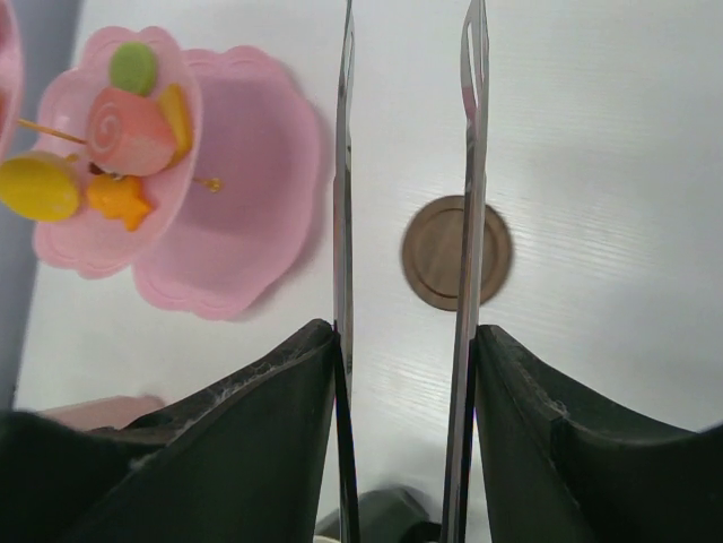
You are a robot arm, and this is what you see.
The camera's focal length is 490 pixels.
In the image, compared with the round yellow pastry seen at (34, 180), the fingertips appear lower.
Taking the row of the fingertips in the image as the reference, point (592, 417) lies below it.
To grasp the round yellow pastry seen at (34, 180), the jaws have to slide left.
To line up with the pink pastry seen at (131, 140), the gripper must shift left.
